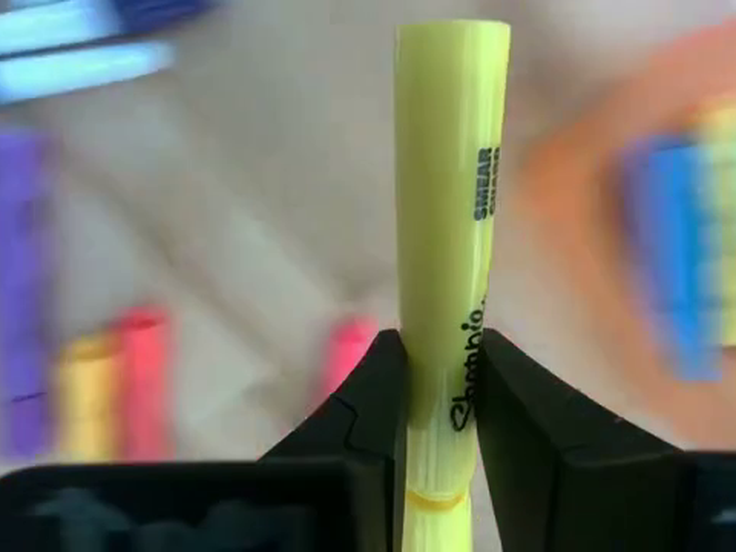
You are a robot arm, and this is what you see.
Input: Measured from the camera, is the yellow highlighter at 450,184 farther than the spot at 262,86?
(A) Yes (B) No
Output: B
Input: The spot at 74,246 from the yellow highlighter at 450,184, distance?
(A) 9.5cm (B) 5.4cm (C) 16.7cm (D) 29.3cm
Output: C
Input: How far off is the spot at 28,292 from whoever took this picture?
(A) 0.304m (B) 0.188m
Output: B
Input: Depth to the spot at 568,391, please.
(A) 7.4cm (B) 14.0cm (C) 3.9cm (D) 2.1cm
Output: A
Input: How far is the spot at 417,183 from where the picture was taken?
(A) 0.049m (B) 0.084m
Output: B
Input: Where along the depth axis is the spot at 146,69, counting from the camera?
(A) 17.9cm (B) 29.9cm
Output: A
